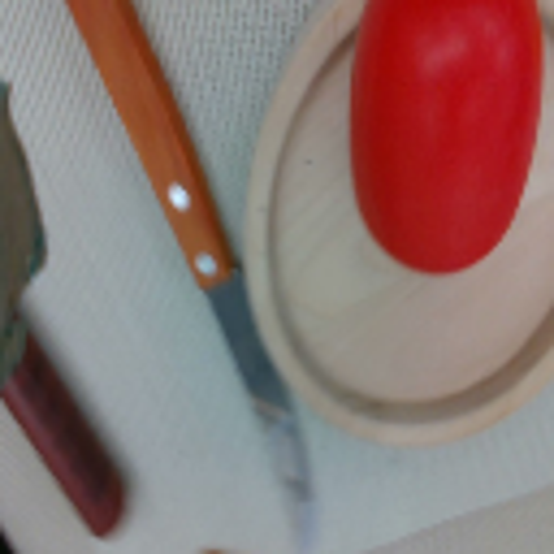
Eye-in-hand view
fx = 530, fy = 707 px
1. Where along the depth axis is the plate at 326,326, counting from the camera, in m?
It's roughly 0.200 metres from the lens.
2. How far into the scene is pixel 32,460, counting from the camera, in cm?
23.7 centimetres or so.
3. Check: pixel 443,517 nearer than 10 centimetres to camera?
no
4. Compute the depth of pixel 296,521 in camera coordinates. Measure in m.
Depth: 0.250 metres.
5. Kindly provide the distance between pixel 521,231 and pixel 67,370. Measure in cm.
Around 17.8 centimetres, point to point.
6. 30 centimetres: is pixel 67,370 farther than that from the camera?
no
